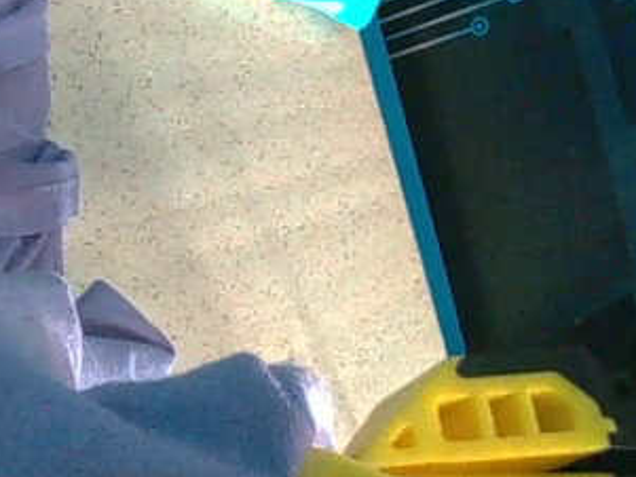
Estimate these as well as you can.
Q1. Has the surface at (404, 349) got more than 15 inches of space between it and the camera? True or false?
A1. True.

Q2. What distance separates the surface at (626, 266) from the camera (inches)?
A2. 29.2

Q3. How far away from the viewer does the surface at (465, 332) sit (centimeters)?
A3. 83.3

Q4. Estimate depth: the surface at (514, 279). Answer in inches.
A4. 31.4

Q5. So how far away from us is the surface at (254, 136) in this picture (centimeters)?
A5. 59.0

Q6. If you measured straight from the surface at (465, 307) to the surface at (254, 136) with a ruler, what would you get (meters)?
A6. 0.336

